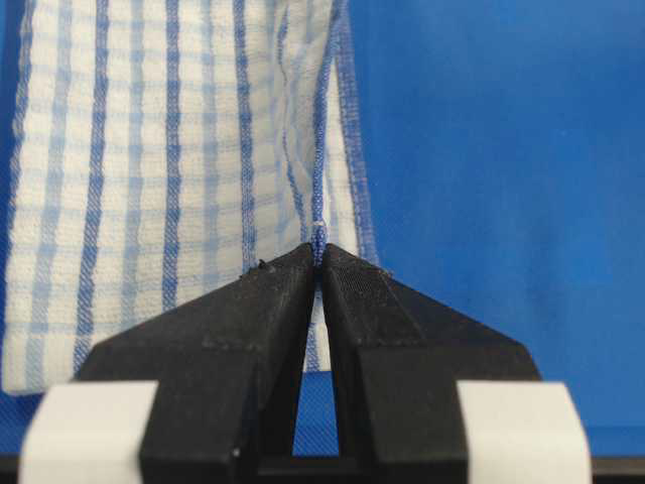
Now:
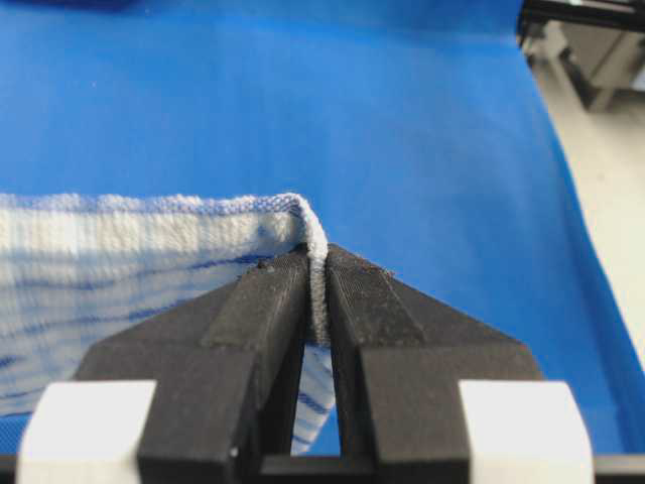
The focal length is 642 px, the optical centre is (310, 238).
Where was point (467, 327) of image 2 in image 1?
on the gripper
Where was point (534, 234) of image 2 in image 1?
out of view
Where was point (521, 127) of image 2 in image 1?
out of view
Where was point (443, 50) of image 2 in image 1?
out of view
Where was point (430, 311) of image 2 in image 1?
on the gripper
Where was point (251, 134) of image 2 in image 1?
out of view
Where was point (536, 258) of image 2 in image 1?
out of view
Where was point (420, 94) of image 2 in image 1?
out of view
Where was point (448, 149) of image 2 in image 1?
out of view
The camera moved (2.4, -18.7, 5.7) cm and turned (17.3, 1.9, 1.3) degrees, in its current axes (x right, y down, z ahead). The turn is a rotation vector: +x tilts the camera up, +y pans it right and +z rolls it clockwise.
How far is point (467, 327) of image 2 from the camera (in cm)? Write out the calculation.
Match in image 1: it moves with the camera, so can't triangulate
Depth by eye ~ 10.0 cm
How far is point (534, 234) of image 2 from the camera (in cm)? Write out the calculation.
Match in image 1: out of view, so can't triangulate
Depth by eye ~ 39.8 cm
